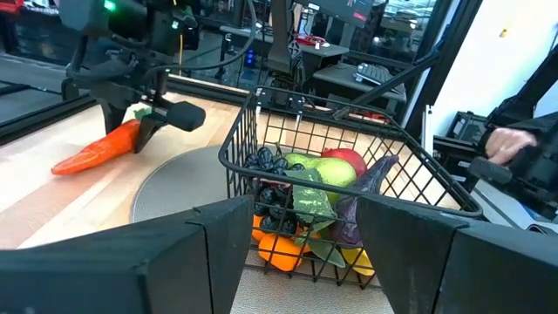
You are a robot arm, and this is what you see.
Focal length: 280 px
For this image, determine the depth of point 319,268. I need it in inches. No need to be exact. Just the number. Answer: 13
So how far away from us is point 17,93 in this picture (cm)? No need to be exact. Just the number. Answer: 311
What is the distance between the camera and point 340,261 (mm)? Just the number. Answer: 287
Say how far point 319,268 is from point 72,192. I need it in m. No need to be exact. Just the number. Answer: 0.32
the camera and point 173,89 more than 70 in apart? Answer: no
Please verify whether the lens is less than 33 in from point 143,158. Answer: yes
